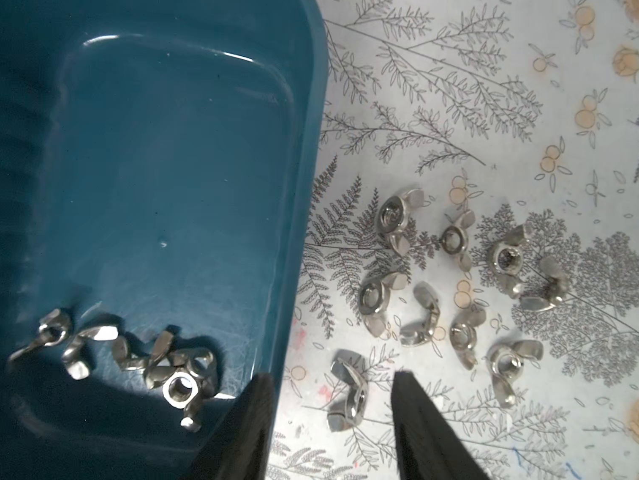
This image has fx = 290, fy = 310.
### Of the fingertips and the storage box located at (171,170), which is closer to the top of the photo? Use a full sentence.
The storage box located at (171,170) is closer to the top edge than the fingertips.

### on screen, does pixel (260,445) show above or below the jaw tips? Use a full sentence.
In the image, pixel (260,445) is below the jaw tips.

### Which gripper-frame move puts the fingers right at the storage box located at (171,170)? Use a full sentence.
Measured from the fingertips in the gripper frame, the storage box located at (171,170) lies 9.3 cm to the left, 4.2 cm up and 9.6 cm forward.

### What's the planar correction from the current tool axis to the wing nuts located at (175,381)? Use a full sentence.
The in-plane displacement from the gripper axis to the wing nuts located at (175,381) amounts to 8.9 cm to the left and 5.7 cm down.

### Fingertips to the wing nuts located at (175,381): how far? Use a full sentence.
The wing nuts located at (175,381) are located 11.5 cm from the end effector's fingertips.

